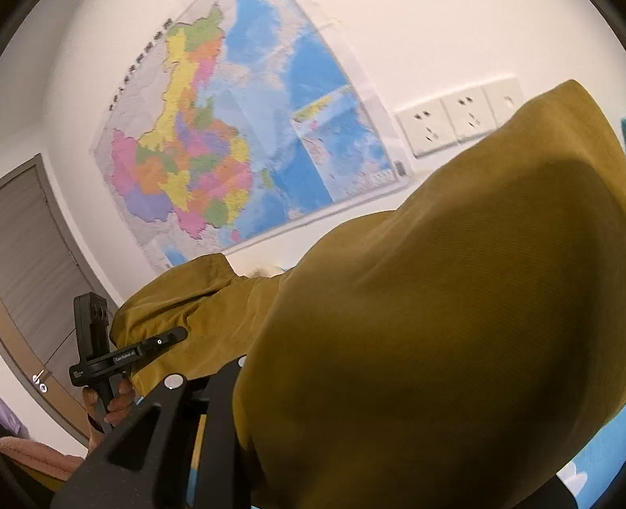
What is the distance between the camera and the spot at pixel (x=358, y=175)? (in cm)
41.8 centimetres.
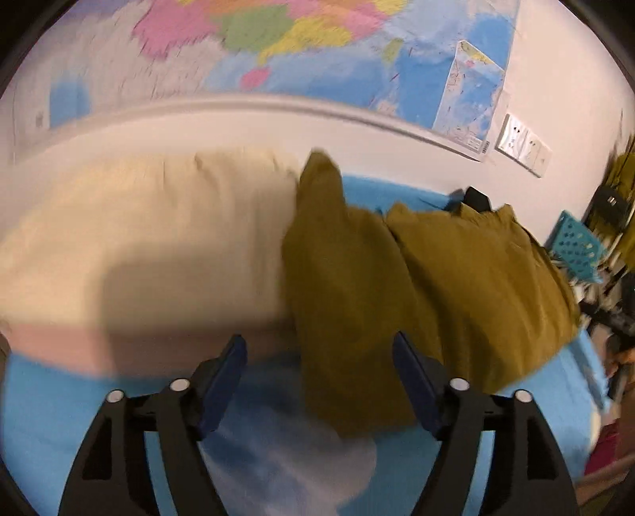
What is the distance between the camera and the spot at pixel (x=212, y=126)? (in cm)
26.6 centimetres.
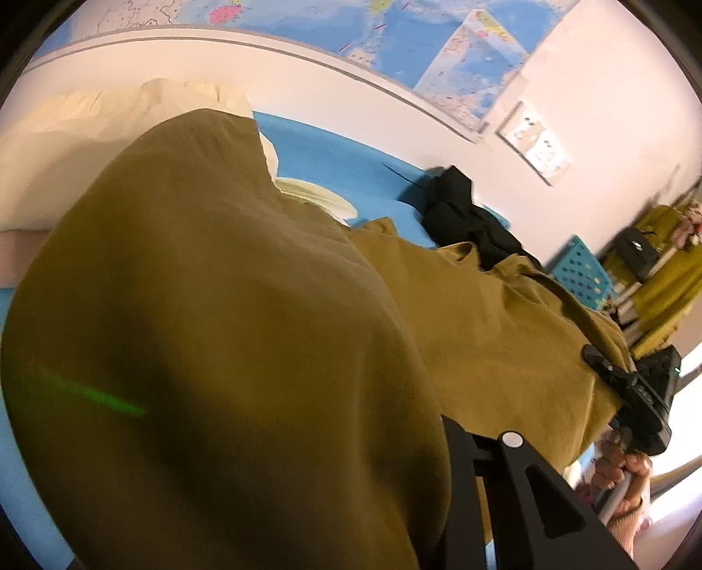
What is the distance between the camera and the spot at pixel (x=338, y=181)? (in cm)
33.5 centimetres.
